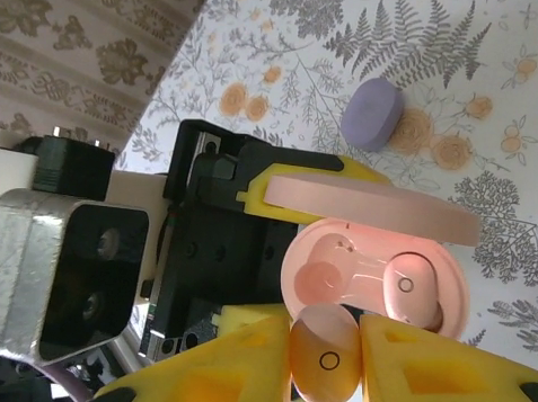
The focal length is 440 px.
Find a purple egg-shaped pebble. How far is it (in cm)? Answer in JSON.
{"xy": [376, 107], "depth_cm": 35.3}
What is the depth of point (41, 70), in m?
0.55
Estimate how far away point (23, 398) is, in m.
0.36
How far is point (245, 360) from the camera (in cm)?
7.2
